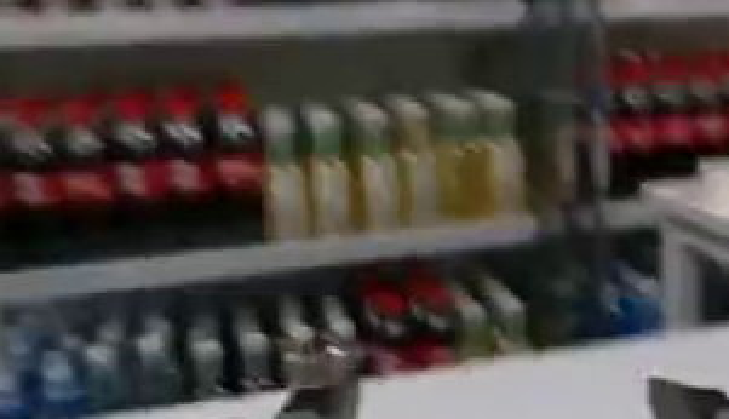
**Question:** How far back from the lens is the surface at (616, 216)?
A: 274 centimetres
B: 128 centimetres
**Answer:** B: 128 centimetres

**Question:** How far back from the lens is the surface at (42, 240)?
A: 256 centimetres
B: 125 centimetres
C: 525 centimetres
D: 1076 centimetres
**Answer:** B: 125 centimetres

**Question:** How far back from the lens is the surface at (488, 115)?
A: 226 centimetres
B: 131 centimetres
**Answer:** B: 131 centimetres

